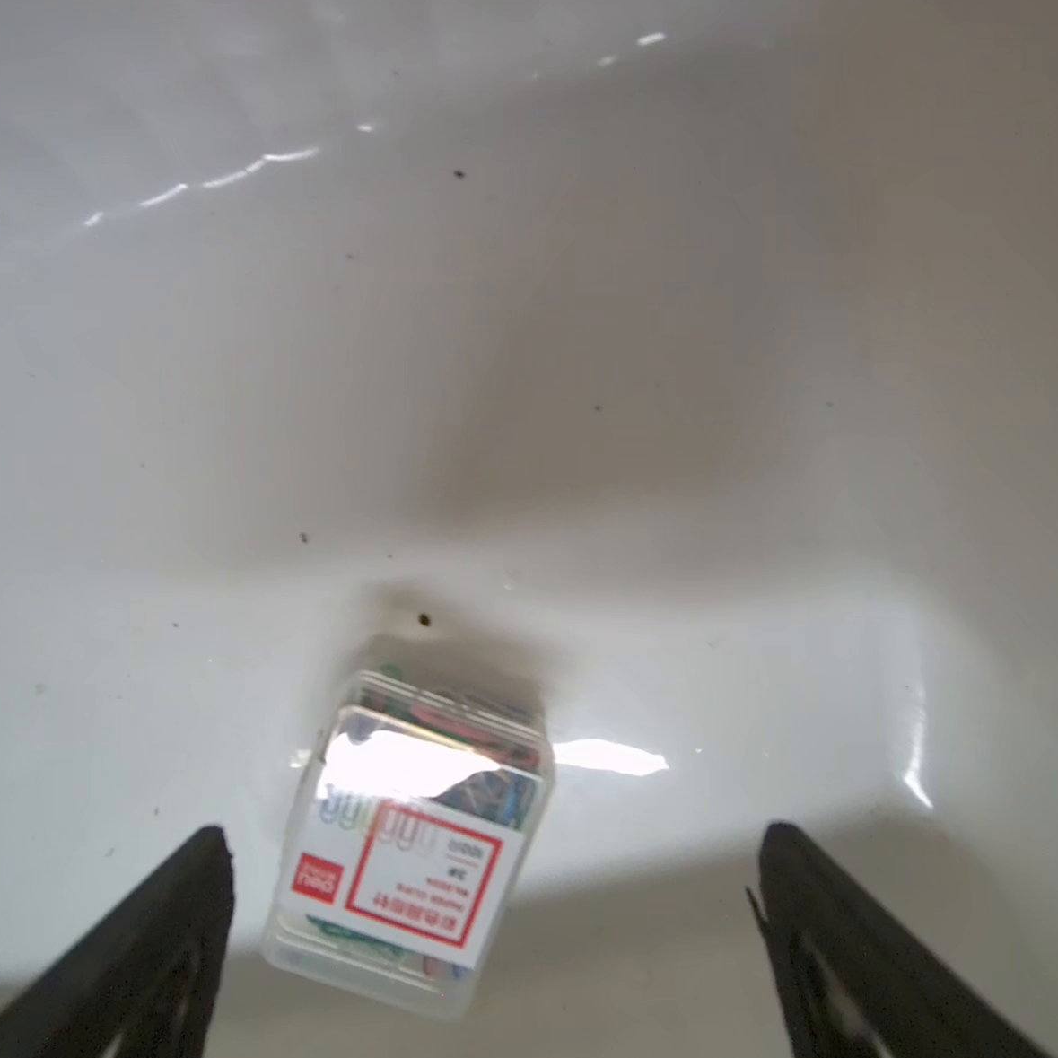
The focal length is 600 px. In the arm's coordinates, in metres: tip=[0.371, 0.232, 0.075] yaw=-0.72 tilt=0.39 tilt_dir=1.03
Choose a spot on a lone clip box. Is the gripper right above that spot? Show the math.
Lone clip box: pixel (416, 833)
Going straight down, the gripper lands at: (502, 751)
Gap right in the picture: about -0.020 m
Gap up in the picture: about -0.019 m
Picture right, in the arm's axes = (cos(yaw), sin(yaw)) = (cos(-0.72), sin(-0.72)) = (0.752, -0.659)
Picture up, in the arm's axes = (-sin(yaw), cos(yaw)) = (0.659, 0.752)
Move = gap right * picture right + gap up * picture up = -0.020 * (0.752, -0.659) + (-0.019) * (0.659, 0.752) = (-0.028, -0.001) m
New position = tip + move = (0.371, 0.232) + (-0.028, -0.001) = (0.343, 0.231) m
Length of the move = sqrt((-0.028)^2 + (-0.001)^2) = 0.028 m
Lined up (within 0.02 m)? 0.028 >= 0.02, so no
